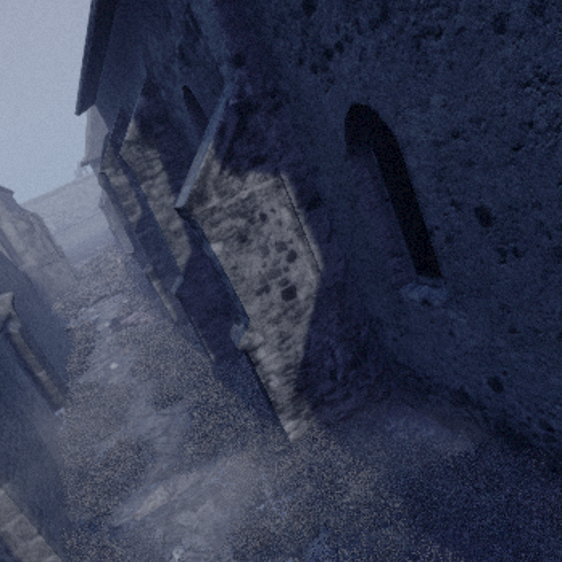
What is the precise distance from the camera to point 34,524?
6719mm

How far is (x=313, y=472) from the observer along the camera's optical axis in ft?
21.2

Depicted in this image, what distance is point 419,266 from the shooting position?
5.81m

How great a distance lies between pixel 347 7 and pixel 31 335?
1238cm

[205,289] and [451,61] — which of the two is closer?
[451,61]

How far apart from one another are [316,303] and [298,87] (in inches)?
106

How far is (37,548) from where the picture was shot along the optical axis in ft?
22.0

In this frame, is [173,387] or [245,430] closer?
[245,430]

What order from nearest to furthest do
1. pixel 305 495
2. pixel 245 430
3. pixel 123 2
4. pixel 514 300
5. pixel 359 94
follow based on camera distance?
pixel 514 300
pixel 359 94
pixel 305 495
pixel 245 430
pixel 123 2

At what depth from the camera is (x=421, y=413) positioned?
7.21m

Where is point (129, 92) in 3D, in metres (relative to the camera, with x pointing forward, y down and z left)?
(12.24, -4.17, 3.38)

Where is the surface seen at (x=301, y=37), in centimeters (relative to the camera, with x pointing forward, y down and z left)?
(541, -239, -22)

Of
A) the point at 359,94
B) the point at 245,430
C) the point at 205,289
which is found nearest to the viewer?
the point at 359,94

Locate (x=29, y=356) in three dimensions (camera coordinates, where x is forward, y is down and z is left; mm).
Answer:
(12927, 1948, 6233)

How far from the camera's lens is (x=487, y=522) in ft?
15.9

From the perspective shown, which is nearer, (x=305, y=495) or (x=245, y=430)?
(x=305, y=495)

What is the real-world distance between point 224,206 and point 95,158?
3608cm

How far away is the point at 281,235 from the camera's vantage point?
6752 millimetres

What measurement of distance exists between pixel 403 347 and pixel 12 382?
8061mm

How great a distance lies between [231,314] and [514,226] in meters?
7.80

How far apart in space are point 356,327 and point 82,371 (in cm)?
1170

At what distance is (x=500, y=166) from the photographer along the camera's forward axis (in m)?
3.81

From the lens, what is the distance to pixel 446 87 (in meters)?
3.94
